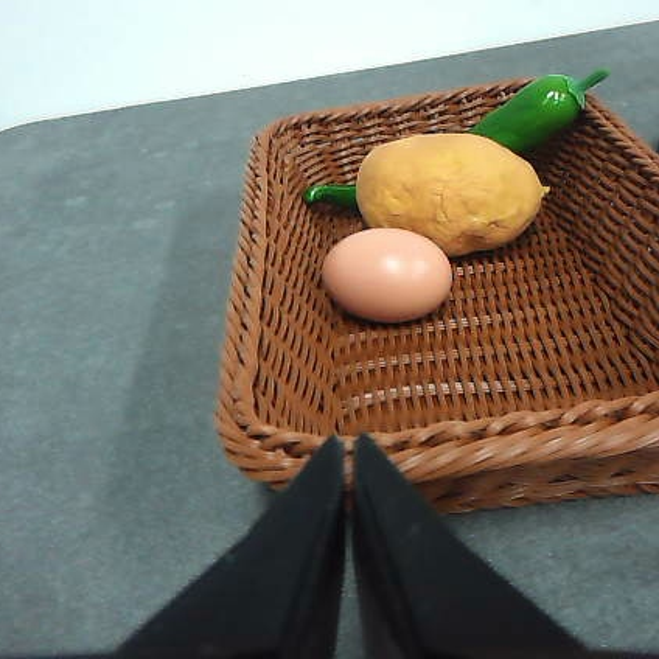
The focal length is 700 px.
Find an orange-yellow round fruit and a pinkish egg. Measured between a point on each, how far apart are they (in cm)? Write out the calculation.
Orange-yellow round fruit: pixel (448, 191), depth ≈ 33.4 cm
Pinkish egg: pixel (387, 272), depth ≈ 30.7 cm
Offset across the image ≈ 4.9 cm
Depth offset = 33.4 - 30.7 = 2.7 cm
Distance = sqrt(offset across the image^2 + depth offset^2) = sqrt(4.9^2 + 2.7^2) = 5.6 cm
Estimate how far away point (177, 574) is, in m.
0.243
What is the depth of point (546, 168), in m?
0.413
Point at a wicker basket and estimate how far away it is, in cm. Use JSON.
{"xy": [306, 380], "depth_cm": 28.0}
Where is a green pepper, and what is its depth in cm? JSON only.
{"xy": [532, 108], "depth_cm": 38.1}
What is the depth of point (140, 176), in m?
0.548
